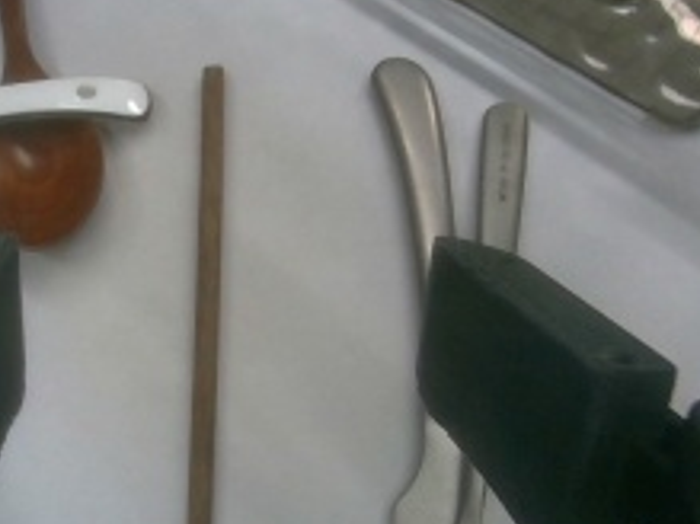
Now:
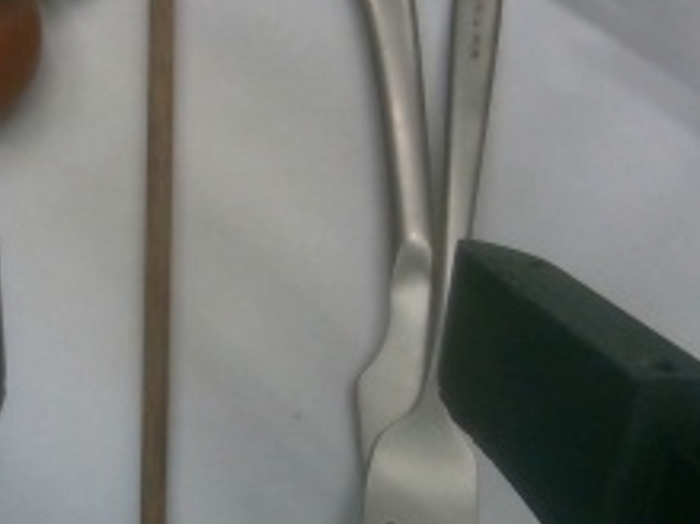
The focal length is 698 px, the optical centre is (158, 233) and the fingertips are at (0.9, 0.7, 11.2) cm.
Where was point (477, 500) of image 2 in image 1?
out of view
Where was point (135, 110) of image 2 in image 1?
[187, 239]
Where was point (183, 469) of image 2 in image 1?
out of view
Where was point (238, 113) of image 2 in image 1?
[281, 245]
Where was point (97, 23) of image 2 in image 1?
[154, 159]
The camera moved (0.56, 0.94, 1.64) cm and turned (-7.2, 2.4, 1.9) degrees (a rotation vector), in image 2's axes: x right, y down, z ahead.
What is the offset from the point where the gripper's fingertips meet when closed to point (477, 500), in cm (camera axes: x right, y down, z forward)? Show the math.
In image 1: out of view, so can't triangulate
Depth by eye ~ 14.9 cm
Right of the camera = (x - centre x) * depth / focal length = (477 - 158) * 14.9 / 698 = 6.8 cm
Down from the camera = (y - centre y) * depth / focal length = (500 - 233) * 14.9 / 698 = 5.7 cm
From the fingertips = (right, down, depth) - fingertips = (6.8, 5.7, 14.9) - (0.9, 0.7, 11.2) = (5.9, 5.0, 3.7) cm
Between the fingers? no
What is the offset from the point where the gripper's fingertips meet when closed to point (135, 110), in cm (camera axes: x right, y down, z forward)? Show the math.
In image 1: (187, 239)
Lens distortion: small
With the camera's turn undone = (187, 239) rotated by (7.2, -2.4, -1.9) degrees = (157, 150)
Disparity in y = 150 - 110 = 40 px
Pixels from centre = 150 - 233 = -83 px
Depth = (focal length * move down - pixels from centre * move ahead) / disparity = (698 * 0.94 - (-83) * 1.64) / 40 = (656.12 - (-136.12)) / 40 = 792.24 / 40 = 19.8 cm
Right of the camera = (x - centre x) * depth / focal length = (135 - 158) * 19.8 / 698 = -0.7 cm
Down from the camera = (y - centre y) * depth / focal length = (110 - 233) * 19.8 / 698 = -3.5 cm
From the fingertips = (right, down, depth) - fingertips = (-0.7, -3.5, 19.8) - (0.9, 0.7, 11.2) = (-1.6, -4.2, 8.6) cm
Between the fingers? no
